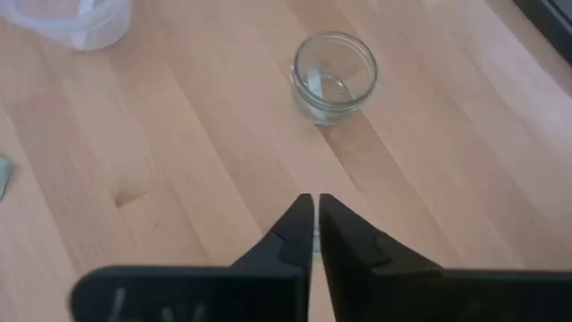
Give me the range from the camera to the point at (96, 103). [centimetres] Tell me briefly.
I'd say 27.1 centimetres.
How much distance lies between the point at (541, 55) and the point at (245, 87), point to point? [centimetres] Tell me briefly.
34.1 centimetres
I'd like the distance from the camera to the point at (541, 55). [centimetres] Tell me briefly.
Its depth is about 33.2 centimetres.
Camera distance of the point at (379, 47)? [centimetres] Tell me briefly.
It's about 31.5 centimetres away.
